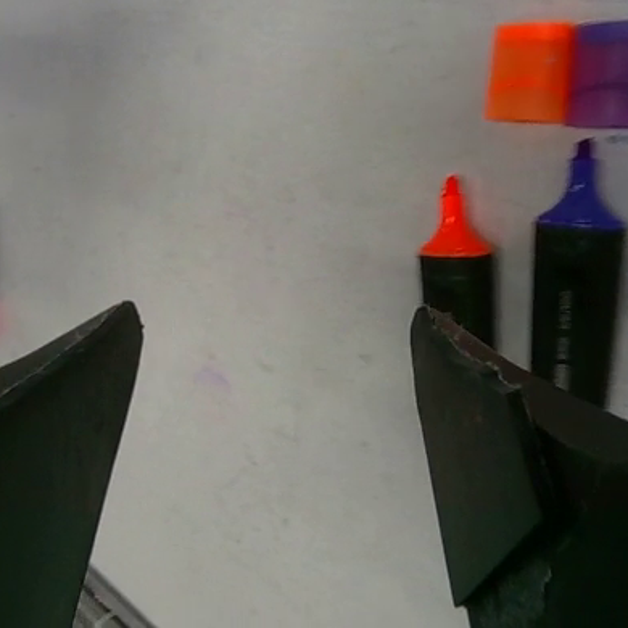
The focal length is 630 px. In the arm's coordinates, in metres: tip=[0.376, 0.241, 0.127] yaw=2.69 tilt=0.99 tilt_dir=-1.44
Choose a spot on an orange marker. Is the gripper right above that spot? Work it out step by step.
Orange marker: at (456, 258)
Going straight down, the gripper lands at: (453, 276)
Gap right in the image ≈ 0.001 m
Gap up in the image ≈ 0.007 m
Image right, in the arm's axes = (cos(yaw), sin(yaw)) = (cos(2.69), sin(2.69)) = (-0.900, 0.436)
Image up, in the arm's axes = (-sin(yaw), cos(yaw)) = (-0.436, -0.900)
Move = gap right · image right + gap up · image up = 0.001 · (-0.900, 0.436) + 0.007 · (-0.436, -0.900) = (-0.004, -0.006) m
Target = tip + move = (0.376, 0.241) + (-0.004, -0.006) = (0.372, 0.235) m
Distance to move = √((-0.004)² + (-0.006)²) = 0.007 m
Lined up (within 0.02 m)? 0.007 < 0.02, so yes
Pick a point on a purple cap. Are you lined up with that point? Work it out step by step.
Purple cap: at (617, 92)
Going straight down, the gripper lands at: (453, 276)
Gap right in the image ≈ 0.050 m
Gap up in the image ≈ 0.060 m
Image right, in the arm's axes = (cos(yaw), sin(yaw)) = (cos(2.69), sin(2.69)) = (-0.900, 0.436)
Image up, in the arm's axes = (-sin(yaw), cos(yaw)) = (-0.436, -0.900)
Move = gap right · image right + gap up · image up = 0.050 · (-0.900, 0.436) + 0.060 · (-0.436, -0.900) = (-0.071, -0.032) m
Target = tip + move = (0.376, 0.241) + (-0.071, -0.032) = (0.305, 0.209) m
Distance to move = √((-0.071)² + (-0.032)²) = 0.078 m
Lined up (within 0.02 m)? 0.078 ≥ 0.02, so no
